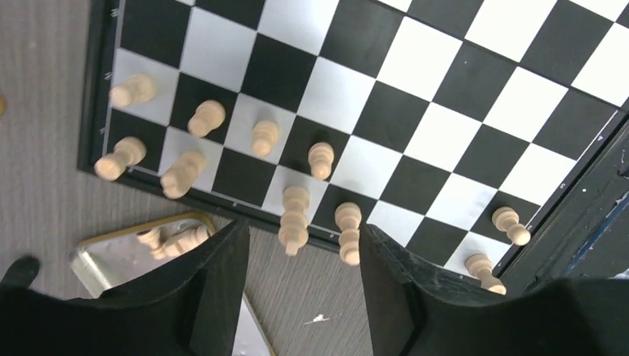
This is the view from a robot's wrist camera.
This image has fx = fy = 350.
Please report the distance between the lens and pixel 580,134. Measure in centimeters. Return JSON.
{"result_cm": 21.8}
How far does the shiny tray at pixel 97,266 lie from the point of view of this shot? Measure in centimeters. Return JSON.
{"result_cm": 28.8}
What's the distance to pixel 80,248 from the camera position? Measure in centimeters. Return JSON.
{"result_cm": 27.8}
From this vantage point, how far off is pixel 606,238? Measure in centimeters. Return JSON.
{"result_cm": 27.2}
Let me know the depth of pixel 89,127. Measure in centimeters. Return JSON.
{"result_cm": 21.4}
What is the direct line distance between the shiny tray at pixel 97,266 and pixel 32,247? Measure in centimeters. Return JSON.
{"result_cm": 5.3}
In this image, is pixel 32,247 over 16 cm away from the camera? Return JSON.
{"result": true}
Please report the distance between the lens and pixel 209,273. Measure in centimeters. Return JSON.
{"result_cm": 9.0}
